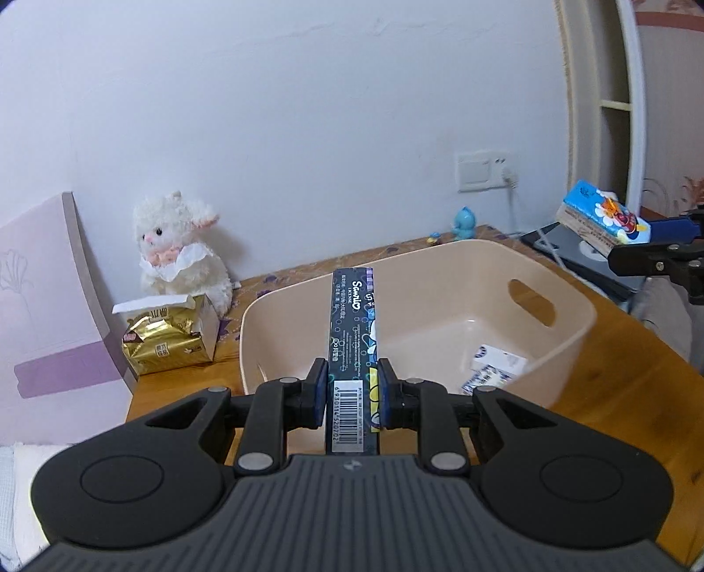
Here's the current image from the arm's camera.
what depth is the beige bin at (572, 326) at
A) 15.7 cm B) 25.8 cm C) 5.8 cm D) 9.6 cm
B) 25.8 cm

So how far away from us is the long dark box at (352, 352) in this picture?
A) 6.4 cm B) 3.1 cm C) 1.5 cm D) 13.1 cm
D) 13.1 cm

Given the surface at (280, 41) and the surface at (477, 404), return the one farther from the camera.
A) the surface at (280, 41) B) the surface at (477, 404)
A) the surface at (280, 41)

How much farther than the surface at (434, 316) is the surface at (444, 137) from the camera?
A) 44.3 cm B) 13.6 cm C) 29.9 cm D) 20.2 cm
D) 20.2 cm

Find out if the surface at (563, 474) is farther than 3 cm from the camera
A) No B) Yes
B) Yes

